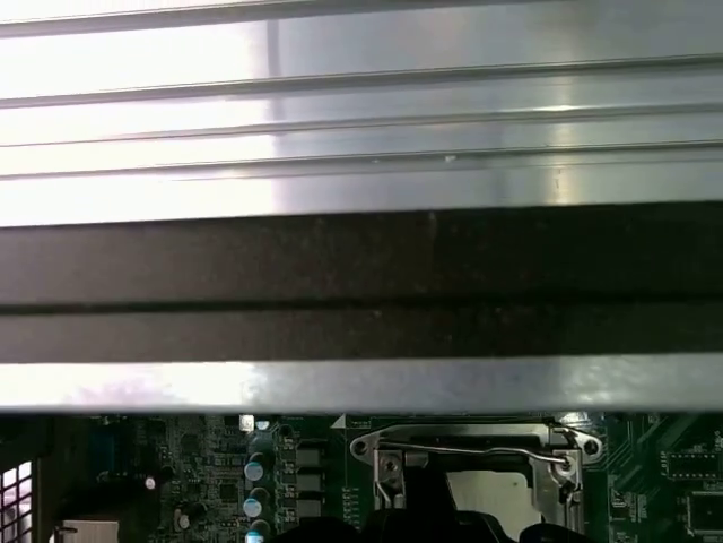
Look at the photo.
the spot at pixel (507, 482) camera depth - 18.5cm
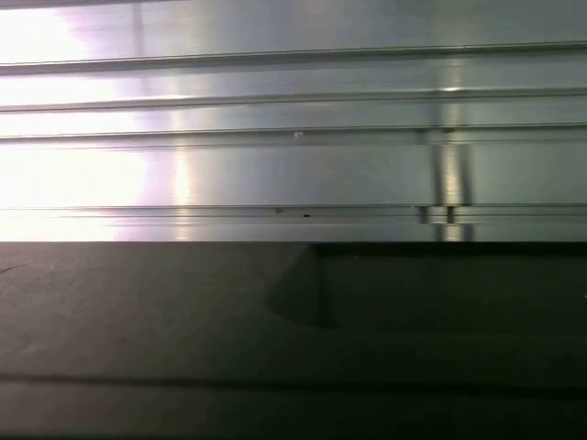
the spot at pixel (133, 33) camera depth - 17.7cm
